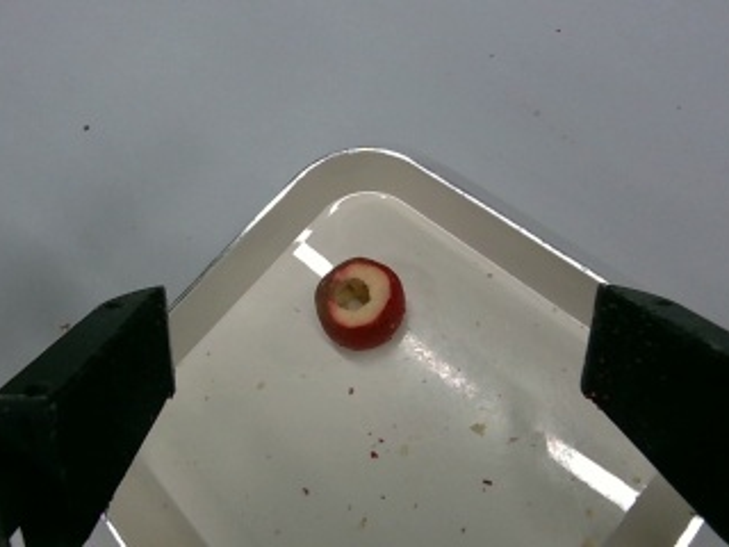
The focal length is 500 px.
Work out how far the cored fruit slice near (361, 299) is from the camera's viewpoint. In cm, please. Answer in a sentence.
The cored fruit slice near (361, 299) has a depth from the camera of 15.8 cm.

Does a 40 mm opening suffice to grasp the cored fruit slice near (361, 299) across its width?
yep

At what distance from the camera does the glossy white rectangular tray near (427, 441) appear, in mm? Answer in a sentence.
From the viewpoint of this photo, the glossy white rectangular tray near (427, 441) is 151 mm away.

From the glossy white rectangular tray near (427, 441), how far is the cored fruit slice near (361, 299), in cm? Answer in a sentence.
The direct distance between the glossy white rectangular tray near (427, 441) and the cored fruit slice near (361, 299) works out to 4.8 cm.

